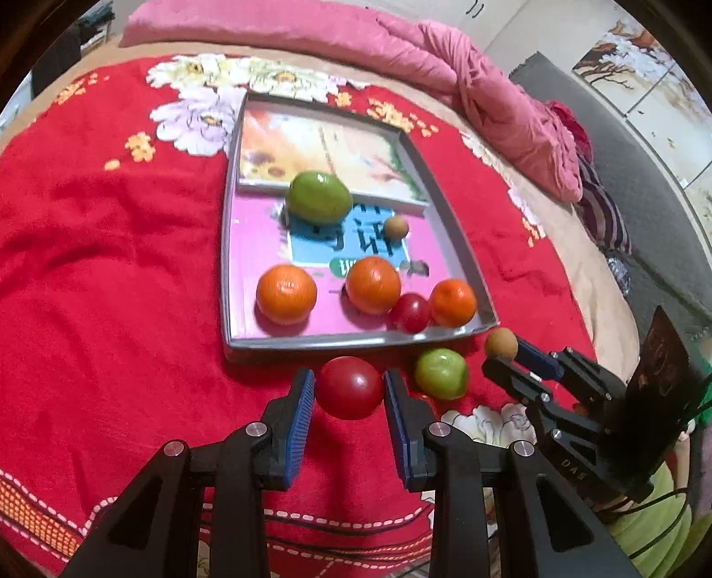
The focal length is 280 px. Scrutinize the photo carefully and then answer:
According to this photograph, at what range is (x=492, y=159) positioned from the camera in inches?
20.40

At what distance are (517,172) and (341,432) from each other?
779 mm

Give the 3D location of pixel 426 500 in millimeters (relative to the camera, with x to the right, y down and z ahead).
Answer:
(55, 160, 163)

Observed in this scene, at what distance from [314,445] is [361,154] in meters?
0.30

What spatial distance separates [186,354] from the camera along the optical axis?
14.3cm

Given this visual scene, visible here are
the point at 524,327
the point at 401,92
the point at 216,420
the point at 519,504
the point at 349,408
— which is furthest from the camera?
the point at 401,92

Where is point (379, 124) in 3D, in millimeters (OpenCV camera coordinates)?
(33, -230, 341)

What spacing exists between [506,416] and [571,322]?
0.27m

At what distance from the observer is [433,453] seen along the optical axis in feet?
0.23

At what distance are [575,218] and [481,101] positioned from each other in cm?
59.8

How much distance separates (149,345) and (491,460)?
180mm

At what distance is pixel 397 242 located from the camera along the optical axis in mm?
266

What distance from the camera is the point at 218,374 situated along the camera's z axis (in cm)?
14.7

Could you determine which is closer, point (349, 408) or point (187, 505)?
point (187, 505)

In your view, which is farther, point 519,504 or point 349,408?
point 349,408

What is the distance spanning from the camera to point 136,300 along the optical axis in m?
0.14

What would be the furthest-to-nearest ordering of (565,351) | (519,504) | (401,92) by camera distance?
1. (401,92)
2. (565,351)
3. (519,504)

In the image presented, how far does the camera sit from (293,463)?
0.07 m

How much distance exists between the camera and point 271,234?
0.21 meters

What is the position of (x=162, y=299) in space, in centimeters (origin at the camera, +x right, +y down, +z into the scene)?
(-12.7, 0.5, 15.2)

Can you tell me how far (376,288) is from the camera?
0.620ft

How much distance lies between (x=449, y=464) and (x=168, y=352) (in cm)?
15.8
